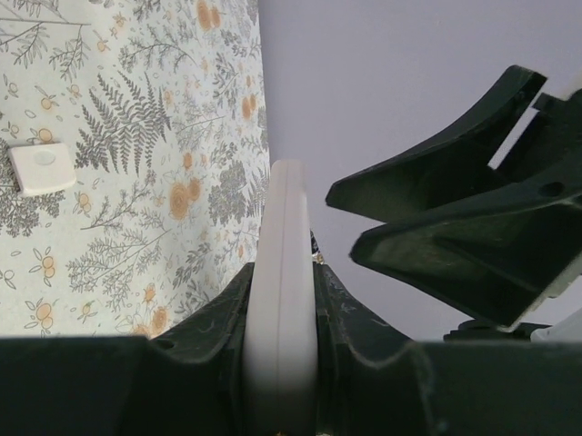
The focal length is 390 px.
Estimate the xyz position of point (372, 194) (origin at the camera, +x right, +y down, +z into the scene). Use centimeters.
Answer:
(4.3, -1.2, 20.6)

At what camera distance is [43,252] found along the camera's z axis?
0.29m

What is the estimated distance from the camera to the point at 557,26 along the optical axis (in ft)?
2.16

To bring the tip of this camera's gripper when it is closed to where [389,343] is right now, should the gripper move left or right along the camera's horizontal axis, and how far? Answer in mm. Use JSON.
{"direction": "right", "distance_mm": 20}

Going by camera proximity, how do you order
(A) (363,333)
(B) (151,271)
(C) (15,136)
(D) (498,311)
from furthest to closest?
(B) (151,271), (C) (15,136), (D) (498,311), (A) (363,333)

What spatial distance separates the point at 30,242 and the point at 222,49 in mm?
427

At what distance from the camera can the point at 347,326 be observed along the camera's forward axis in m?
0.09

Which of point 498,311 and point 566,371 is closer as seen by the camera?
point 566,371

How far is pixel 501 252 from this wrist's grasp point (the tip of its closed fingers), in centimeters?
9.2

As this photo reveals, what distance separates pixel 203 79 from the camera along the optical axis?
538mm

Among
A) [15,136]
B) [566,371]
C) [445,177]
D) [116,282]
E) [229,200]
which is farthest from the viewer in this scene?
[229,200]

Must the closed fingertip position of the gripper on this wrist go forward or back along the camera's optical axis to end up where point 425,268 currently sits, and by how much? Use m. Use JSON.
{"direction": "forward", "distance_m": 0.018}

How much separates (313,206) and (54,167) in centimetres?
60.2

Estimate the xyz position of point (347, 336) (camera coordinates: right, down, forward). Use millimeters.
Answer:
(12, 25, 82)

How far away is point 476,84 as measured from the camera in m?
0.71

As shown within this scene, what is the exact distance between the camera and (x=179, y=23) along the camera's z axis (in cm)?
47.9

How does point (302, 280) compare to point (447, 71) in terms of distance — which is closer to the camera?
point (302, 280)

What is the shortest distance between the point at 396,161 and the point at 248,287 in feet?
0.39

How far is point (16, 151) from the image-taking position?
26.8 centimetres

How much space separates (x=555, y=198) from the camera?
14.3 centimetres

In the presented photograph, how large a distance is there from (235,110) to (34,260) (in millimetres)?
426

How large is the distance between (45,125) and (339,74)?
593 millimetres

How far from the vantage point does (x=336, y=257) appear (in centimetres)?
87.6

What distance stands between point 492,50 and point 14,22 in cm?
71.4

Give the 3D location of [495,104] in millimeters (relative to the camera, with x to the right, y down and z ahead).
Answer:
(104, -58, 197)

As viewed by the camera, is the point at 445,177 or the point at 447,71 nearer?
the point at 445,177

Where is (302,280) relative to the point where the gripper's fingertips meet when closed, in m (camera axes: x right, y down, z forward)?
(0.003, -0.004, -0.049)
